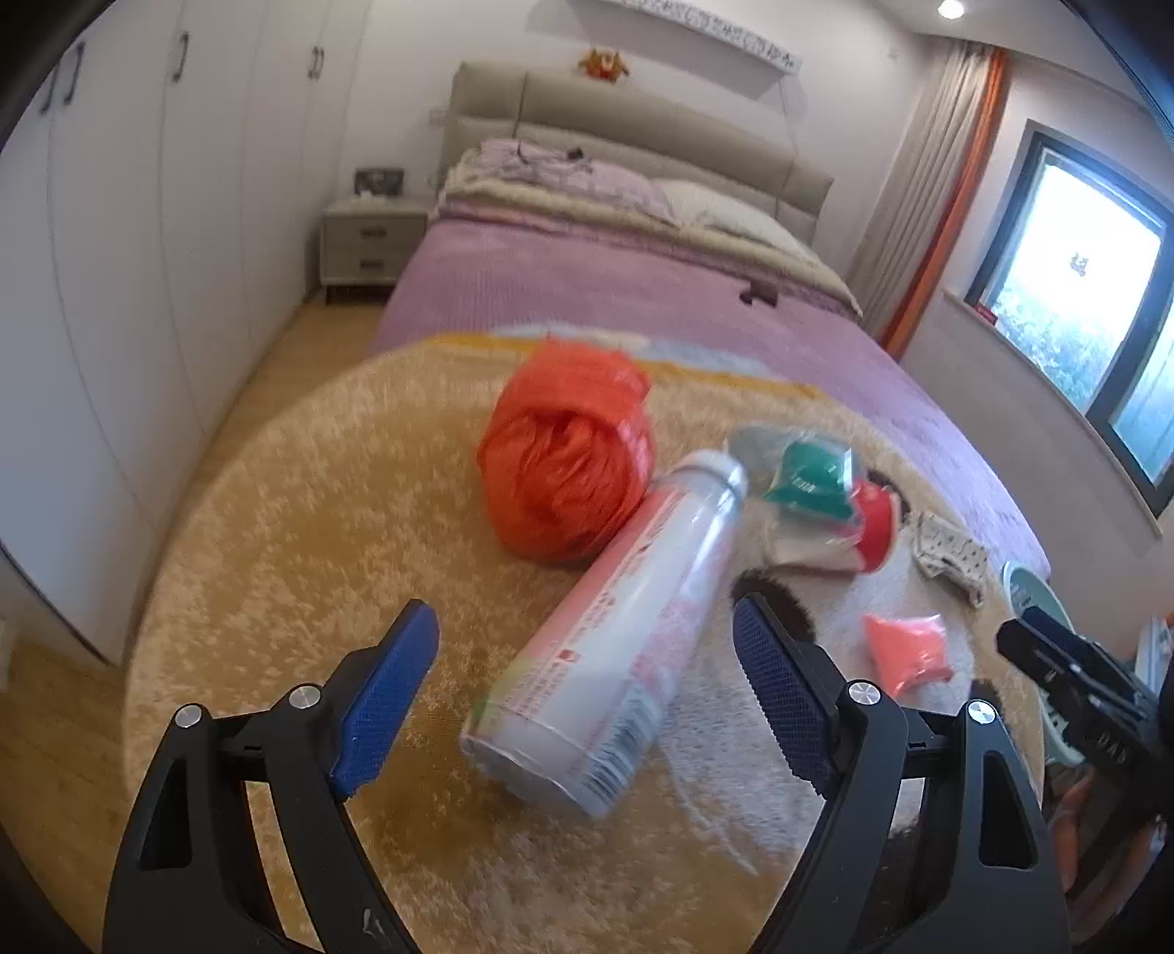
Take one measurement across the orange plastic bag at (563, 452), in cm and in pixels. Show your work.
True size ≈ 7.2 cm
Edges: (484, 433), (652, 474)
Size in the image = sqrt((652 - 484)^2 + (474 - 433)^2) = 173 px
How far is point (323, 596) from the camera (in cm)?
15.2
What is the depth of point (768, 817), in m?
0.134
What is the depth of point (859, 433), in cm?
34.4
